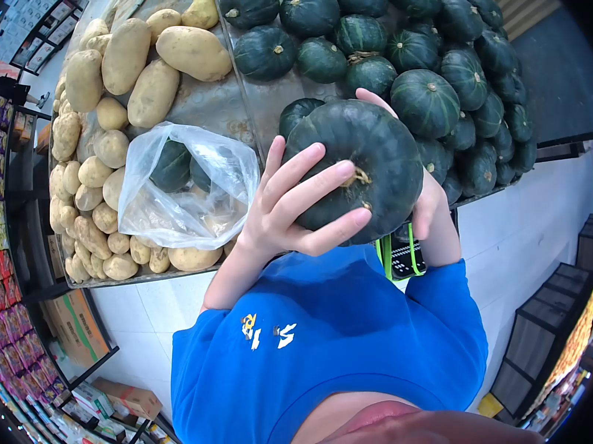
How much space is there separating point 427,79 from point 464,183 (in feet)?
0.84

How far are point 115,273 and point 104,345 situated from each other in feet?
7.01

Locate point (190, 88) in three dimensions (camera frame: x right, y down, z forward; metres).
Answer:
(-0.189, -0.242, 0.327)

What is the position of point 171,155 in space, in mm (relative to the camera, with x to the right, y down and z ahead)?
(-192, -101, 300)

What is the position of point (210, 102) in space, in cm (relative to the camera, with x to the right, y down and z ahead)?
(-15.2, -21.4, 34.7)

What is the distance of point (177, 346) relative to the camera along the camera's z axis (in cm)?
27.3

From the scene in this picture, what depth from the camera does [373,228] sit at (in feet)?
0.46

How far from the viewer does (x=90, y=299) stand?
5.158 feet

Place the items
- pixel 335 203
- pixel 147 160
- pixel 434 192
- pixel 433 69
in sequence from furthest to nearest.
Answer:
pixel 433 69 > pixel 147 160 > pixel 434 192 > pixel 335 203

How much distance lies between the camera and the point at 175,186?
1.094ft

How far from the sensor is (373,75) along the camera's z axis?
0.904 ft

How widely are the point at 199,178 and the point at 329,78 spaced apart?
0.26 meters

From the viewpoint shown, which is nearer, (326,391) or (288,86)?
(326,391)

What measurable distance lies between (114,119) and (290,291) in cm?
41.7

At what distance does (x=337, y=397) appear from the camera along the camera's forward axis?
150 mm

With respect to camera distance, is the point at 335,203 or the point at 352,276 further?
the point at 352,276

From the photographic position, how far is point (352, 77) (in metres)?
0.29

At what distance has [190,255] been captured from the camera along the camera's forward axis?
0.40 m

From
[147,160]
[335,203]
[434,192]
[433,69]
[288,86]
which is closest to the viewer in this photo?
[335,203]

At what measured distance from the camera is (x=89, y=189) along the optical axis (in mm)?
344

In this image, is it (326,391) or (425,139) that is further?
(425,139)

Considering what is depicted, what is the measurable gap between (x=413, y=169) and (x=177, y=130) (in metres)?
0.23

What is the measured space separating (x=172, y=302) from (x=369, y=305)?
1.74 metres
